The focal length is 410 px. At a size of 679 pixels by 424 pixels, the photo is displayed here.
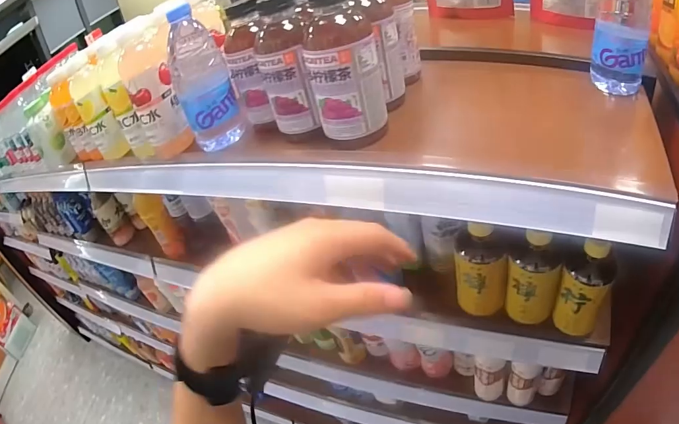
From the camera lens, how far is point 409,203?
37.2cm

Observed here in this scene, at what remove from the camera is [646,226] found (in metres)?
0.27

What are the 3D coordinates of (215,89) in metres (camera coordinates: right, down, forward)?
(-0.159, -0.152, 0.474)

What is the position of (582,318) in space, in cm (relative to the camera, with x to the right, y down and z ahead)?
(29.6, 12.8, 42.2)

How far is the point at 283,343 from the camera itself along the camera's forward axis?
12.82 inches

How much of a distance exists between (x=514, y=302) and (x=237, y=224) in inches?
17.00

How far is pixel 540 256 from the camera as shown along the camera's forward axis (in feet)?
1.41

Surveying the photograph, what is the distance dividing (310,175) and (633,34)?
1.345 feet

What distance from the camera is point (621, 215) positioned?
0.931ft

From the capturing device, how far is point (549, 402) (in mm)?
685

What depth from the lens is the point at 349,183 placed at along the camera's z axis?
406mm

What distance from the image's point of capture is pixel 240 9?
1.423 ft

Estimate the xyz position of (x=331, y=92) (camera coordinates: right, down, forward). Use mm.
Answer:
(-12, -115, 382)

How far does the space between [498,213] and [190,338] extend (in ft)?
0.88

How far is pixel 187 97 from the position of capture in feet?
1.52
